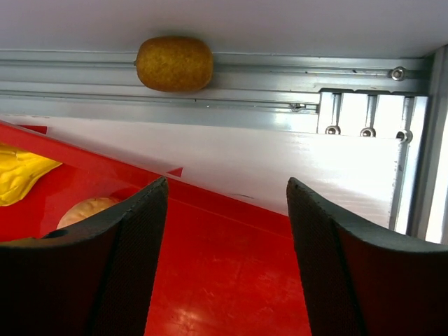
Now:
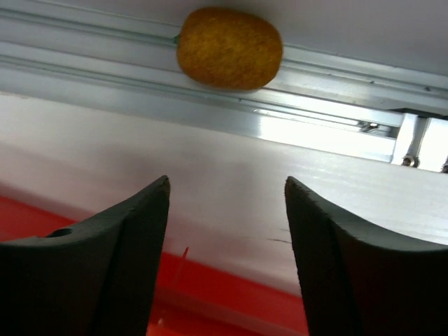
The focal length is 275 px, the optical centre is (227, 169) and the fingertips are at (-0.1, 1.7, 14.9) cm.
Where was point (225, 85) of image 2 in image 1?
[171, 89]
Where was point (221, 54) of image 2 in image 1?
[160, 68]
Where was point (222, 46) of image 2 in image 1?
[160, 62]
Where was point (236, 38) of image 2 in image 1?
[168, 55]
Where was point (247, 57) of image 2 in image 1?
[178, 67]
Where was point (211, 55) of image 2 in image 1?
[153, 70]
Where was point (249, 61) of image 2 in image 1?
[181, 70]
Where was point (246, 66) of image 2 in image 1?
[179, 73]
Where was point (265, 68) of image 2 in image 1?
[195, 73]
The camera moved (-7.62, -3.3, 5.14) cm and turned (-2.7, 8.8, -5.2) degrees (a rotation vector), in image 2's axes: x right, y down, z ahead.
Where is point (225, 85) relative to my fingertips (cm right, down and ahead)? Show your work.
In image 1: (171, 89)
Lens distortion: small
Corrected for the turn = (171, 89) rotated by (2.7, -8.8, 5.2) degrees = (133, 64)
Shift in x = 133 − 225 = -92 px
Pixels from centre = 133 − 227 = -94 px
Depth = (focal length × move right − pixels from centre × move ahead) / shift = (275 × (-7.62) − (-94) × 5.14) / (-92) = (-2095.5 − (-483.16)) / (-92) = -1612.34 / (-92) = 17.5 cm
Right of the camera = (x − centre x) × depth / focal length = (225 − 227) × 17.5 / 275 = -0.1 cm
Down from the camera = (y − centre y) × depth / focal length = (85 − 169) × 17.5 / 275 = -5.3 cm
From the fingertips = (right, down, depth) − fingertips = (-0.1, -5.3, 17.5) − (-0.1, 1.7, 14.9) = (0.0, -7.0, 2.6) cm
Would the fingertips close on that exact spot? no
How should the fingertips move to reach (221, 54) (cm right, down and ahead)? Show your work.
In image 1: (160, 68)
Lens distortion: small
Corrected for the turn = (160, 68) rotated by (2.7, -8.8, 5.2) degrees = (122, 39)
Shift in x = 122 − 221 = -99 px
Pixels from centre = 122 − 227 = -105 px
Depth = (focal length × move right − pixels from centre × move ahead) / shift = (275 × (-7.62) − (-105) × 5.14) / (-99) = (-2095.5 − (-539.7)) / (-99) = -1555.8 / (-99) = 15.7 cm
Right of the camera = (x − centre x) × depth / focal length = (221 − 227) × 15.7 / 275 = -0.3 cm
Down from the camera = (y − centre y) × depth / focal length = (54 − 169) × 15.7 / 275 = -6.6 cm
From the fingertips = (right, down, depth) − fingertips = (-0.3, -6.6, 15.7) − (-0.1, 1.7, 14.9) = (-0.2, -8.3, 0.8) cm
Would the fingertips close on that exact spot? no
